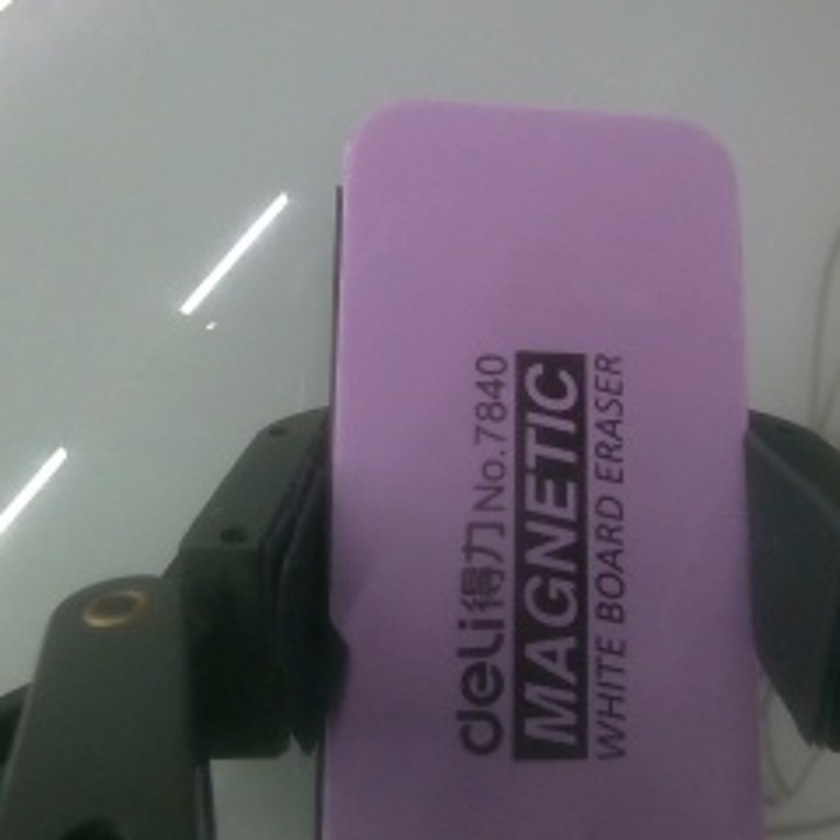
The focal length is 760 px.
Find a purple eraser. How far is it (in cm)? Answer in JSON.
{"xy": [544, 715], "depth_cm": 7.4}
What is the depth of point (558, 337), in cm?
8.1
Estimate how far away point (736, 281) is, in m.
0.085
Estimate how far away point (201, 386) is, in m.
0.096
